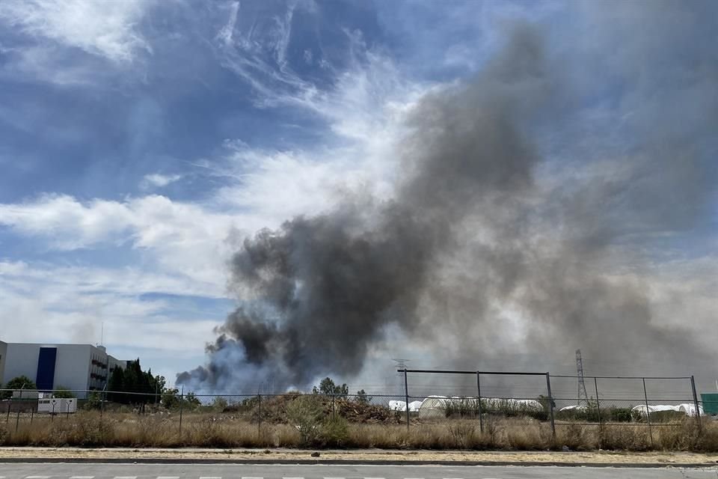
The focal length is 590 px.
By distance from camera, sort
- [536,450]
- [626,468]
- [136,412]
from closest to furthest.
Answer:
[626,468] → [536,450] → [136,412]

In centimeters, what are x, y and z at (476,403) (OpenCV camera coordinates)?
(631, 882, 3177)

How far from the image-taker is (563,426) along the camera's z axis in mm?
21312

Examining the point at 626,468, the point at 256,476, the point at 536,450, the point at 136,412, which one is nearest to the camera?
the point at 256,476

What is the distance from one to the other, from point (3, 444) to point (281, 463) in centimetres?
975

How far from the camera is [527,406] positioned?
32.2 m

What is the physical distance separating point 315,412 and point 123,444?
6.24 m

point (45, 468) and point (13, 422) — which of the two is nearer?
point (45, 468)

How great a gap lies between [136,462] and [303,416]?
5.67 metres

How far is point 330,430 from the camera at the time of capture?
19281mm

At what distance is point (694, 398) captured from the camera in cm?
2119

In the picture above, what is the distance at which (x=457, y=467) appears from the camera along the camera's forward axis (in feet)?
51.7

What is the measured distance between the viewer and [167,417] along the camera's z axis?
90.7 ft

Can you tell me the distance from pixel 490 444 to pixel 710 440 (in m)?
7.57

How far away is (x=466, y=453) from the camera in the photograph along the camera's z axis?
61.3 feet

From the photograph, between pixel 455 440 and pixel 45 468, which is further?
pixel 455 440

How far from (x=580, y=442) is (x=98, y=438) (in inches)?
631

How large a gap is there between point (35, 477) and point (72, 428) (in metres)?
7.33

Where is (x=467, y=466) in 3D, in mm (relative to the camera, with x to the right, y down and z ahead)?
(2954, 6162, 15984)

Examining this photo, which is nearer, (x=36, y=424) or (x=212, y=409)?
(x=36, y=424)

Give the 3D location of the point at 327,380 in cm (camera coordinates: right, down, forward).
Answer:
(-364, 1613, 6738)

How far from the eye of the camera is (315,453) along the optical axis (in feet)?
56.7

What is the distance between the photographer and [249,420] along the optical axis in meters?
33.4
